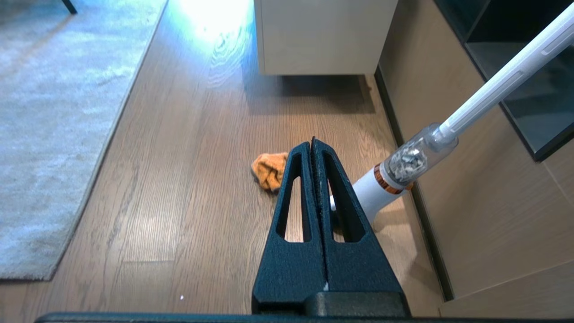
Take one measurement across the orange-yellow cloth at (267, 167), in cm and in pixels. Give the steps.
Physical size ~ 9.6 cm
Endpoints: (262, 188), (271, 154)
Size in pixels = sqrt((271 - 262)**2 + (188 - 154)**2) = 35 px
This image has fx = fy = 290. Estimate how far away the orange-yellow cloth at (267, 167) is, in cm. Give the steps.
Distance from the camera = focal length * physical size / size in pixels = 290 * 9.6 / 35 = 79.5 cm
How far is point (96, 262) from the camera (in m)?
0.69
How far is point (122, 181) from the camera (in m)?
0.82
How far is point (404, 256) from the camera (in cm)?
70.8
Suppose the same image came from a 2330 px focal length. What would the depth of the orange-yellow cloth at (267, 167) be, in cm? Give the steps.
Distance from the camera = focal length * physical size / size in pixels = 2330 * 9.6 / 35 = 639.1 cm
